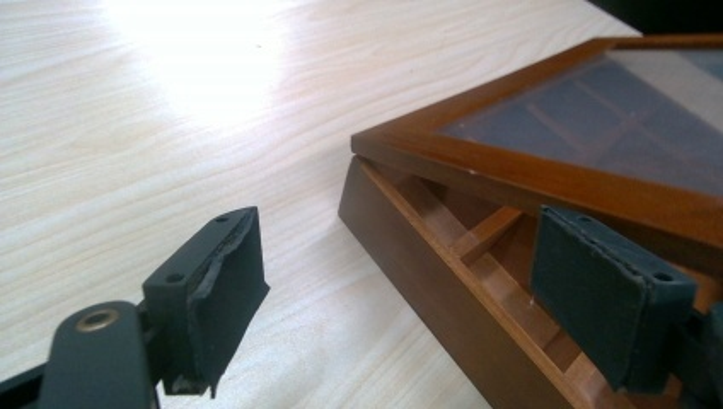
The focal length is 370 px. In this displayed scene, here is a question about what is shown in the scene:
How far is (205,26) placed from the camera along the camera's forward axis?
306 mm

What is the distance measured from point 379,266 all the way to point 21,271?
17.3 centimetres

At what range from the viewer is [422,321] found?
7.68 inches

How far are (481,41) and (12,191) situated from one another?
0.40 meters

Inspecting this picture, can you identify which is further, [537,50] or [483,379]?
[537,50]

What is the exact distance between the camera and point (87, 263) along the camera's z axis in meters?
0.18

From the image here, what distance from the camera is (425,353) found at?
0.19 m

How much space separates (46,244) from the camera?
0.593ft

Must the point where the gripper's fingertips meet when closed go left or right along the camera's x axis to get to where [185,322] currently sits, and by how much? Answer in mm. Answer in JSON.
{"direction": "left", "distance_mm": 41}

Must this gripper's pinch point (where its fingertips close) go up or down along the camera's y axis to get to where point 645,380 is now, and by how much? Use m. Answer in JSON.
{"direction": "down", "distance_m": 0.024}

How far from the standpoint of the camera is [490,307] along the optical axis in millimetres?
147

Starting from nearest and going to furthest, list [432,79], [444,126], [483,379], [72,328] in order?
[72,328]
[483,379]
[444,126]
[432,79]

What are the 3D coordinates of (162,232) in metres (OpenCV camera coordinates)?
(-0.106, 0.015, 0.196)

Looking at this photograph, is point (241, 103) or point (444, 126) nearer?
point (444, 126)

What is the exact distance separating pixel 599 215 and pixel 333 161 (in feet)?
0.57

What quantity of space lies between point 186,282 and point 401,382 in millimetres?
141

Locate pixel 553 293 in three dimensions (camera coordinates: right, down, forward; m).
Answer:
(0.046, 0.021, 0.088)

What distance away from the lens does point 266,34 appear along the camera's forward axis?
0.32m

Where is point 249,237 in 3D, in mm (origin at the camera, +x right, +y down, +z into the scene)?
(-26, 8, 87)

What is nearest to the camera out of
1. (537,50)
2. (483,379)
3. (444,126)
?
(483,379)

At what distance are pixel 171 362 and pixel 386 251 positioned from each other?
13.8cm

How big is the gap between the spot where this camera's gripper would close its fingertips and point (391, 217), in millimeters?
68

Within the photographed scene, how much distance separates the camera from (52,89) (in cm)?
23.7

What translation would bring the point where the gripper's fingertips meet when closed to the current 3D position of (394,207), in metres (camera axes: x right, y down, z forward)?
(0.006, -0.006, 0.062)

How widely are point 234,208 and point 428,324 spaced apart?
125 mm

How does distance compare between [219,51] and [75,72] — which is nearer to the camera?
[75,72]

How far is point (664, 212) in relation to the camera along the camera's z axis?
9.6 cm
